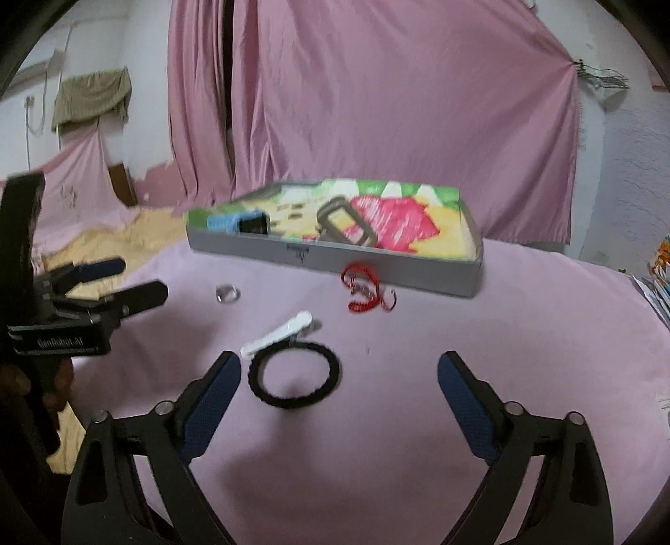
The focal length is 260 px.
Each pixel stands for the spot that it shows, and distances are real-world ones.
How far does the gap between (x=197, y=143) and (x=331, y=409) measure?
5.818 feet

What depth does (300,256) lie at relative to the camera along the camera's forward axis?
9.63 inches

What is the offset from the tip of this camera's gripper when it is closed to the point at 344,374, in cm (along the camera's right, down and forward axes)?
(0.3, 2.0, 2.4)

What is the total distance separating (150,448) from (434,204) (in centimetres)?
42.6

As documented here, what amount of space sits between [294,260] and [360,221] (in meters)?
0.074

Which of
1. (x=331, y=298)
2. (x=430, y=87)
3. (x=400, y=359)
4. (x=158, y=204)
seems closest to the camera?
(x=400, y=359)

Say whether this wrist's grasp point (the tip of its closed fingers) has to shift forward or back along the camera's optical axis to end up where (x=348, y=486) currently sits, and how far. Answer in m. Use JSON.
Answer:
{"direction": "back", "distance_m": 0.035}

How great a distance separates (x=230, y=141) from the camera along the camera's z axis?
1.250 m

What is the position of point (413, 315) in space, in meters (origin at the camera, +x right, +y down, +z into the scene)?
(0.060, 0.026, 0.195)

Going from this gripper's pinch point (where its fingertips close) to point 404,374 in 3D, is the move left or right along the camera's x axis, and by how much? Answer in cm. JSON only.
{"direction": "right", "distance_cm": 4.1}

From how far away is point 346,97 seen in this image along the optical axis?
84.0cm

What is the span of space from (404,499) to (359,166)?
1052 millimetres

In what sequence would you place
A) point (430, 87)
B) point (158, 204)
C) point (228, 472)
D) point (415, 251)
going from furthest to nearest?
point (158, 204), point (430, 87), point (415, 251), point (228, 472)

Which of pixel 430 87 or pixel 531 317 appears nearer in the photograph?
pixel 531 317

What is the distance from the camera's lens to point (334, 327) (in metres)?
0.188

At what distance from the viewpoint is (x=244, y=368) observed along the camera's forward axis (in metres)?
0.156

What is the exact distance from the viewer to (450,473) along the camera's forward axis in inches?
3.67

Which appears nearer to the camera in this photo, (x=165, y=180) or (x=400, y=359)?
(x=400, y=359)

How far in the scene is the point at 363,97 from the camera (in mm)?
830

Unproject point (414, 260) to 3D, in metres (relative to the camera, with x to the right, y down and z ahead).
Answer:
(0.063, -0.018, 0.204)

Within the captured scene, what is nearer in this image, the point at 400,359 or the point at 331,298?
the point at 400,359

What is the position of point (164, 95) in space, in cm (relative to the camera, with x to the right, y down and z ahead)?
(-125.4, -135.6, 116.9)

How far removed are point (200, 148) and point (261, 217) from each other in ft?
4.990

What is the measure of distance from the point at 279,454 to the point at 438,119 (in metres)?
1.089

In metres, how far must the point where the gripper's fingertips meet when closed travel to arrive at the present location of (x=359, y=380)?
0.032

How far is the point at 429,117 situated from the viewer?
80.8 centimetres

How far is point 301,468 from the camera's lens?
0.103 meters
